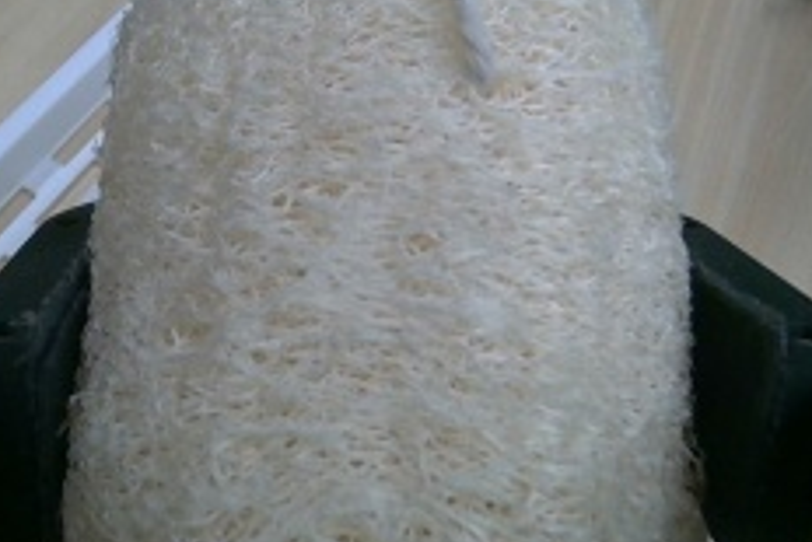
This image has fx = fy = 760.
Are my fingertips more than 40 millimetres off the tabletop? yes
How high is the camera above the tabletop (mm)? The camera is at 168 millimetres.
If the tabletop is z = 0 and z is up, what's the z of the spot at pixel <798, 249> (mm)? Its height is 0 millimetres.
